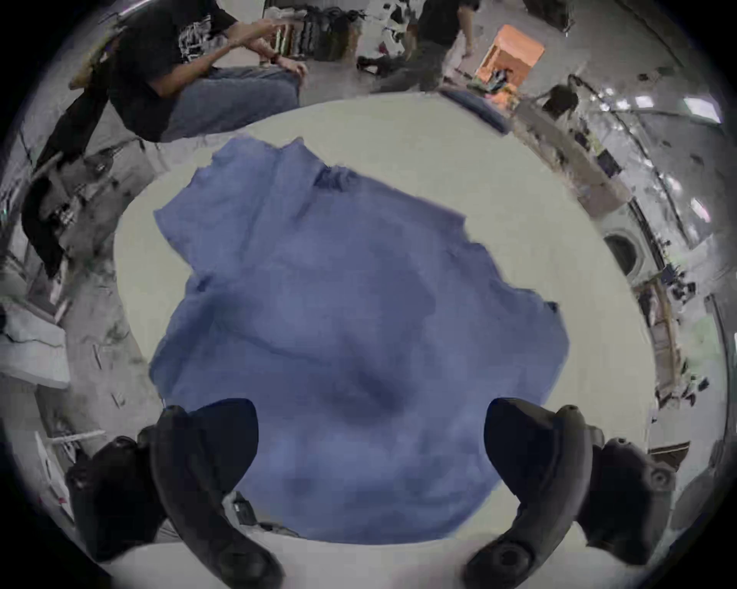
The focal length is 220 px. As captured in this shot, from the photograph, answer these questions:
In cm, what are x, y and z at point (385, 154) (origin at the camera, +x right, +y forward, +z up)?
(2.3, 26.4, 19.6)

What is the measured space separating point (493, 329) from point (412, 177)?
213 millimetres

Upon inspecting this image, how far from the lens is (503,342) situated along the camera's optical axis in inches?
7.90

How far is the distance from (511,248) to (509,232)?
3.0cm

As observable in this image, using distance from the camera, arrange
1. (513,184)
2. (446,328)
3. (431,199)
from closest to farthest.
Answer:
1. (446,328)
2. (431,199)
3. (513,184)

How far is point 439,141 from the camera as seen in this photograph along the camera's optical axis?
1.057ft

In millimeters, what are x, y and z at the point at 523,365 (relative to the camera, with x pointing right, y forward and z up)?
(171, 195, -78)

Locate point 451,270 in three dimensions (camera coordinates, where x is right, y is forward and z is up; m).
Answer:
(0.086, 0.216, 0.026)

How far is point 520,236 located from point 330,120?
35.1cm

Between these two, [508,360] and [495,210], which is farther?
[495,210]

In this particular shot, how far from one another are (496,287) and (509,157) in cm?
43.0

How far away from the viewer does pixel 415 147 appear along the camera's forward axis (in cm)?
29.1

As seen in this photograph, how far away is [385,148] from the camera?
26.9 centimetres

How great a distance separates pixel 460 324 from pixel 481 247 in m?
0.100

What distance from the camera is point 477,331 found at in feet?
0.654

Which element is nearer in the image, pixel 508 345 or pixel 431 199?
pixel 508 345

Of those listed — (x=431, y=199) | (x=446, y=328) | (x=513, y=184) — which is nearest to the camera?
(x=446, y=328)

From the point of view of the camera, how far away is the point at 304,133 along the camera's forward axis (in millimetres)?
246

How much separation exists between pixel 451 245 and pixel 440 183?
0.365ft

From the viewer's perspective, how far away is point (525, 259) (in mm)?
266

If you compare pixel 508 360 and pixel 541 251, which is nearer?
pixel 508 360

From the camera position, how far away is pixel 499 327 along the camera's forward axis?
20.7 centimetres

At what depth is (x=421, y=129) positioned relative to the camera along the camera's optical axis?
323mm
